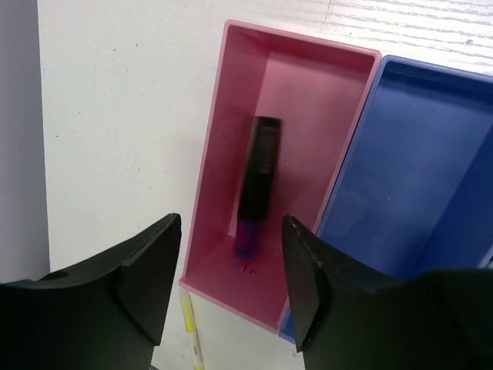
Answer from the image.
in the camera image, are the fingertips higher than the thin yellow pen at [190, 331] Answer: yes
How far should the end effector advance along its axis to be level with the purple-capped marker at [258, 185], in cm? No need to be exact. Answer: about 6 centimetres
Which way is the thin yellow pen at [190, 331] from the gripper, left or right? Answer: left
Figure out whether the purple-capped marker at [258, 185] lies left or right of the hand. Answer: right
